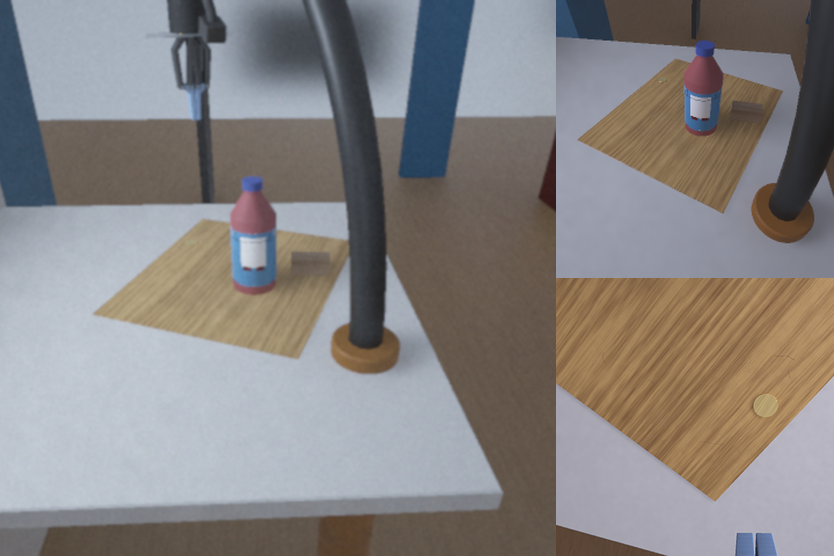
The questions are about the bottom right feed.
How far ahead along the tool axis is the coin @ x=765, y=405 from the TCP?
About 8.9 in

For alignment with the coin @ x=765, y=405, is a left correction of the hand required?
No

